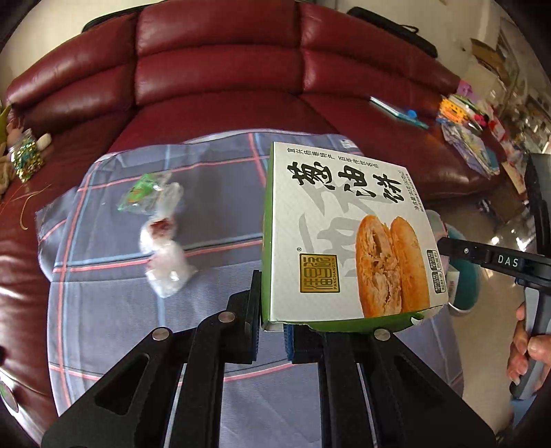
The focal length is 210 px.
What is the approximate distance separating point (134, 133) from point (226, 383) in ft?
2.09

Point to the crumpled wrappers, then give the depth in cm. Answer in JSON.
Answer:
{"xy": [162, 238], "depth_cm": 21.8}

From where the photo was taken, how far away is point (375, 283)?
0.08 metres

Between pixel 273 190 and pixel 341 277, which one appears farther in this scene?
pixel 273 190

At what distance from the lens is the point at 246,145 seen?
1.255 feet

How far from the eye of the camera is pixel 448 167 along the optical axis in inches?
24.91

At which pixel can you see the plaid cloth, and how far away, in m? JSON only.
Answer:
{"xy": [214, 193], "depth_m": 0.308}

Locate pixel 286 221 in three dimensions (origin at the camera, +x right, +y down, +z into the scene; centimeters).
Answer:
(0.7, -0.1, 9.1)

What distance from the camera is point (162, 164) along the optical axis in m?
0.34

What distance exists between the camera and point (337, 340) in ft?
0.21

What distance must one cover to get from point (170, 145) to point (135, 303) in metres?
0.29

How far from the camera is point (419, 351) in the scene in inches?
7.49

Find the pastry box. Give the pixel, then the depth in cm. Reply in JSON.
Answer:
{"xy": [344, 234], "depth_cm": 8.9}

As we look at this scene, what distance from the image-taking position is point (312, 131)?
0.58m

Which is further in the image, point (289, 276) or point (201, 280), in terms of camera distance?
point (201, 280)

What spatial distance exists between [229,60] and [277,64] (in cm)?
20.3

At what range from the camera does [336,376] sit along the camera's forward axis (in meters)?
0.05

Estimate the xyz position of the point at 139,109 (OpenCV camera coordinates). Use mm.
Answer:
(-525, -464, 646)

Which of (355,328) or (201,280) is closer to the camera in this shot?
(355,328)

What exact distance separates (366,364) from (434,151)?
38.18 inches
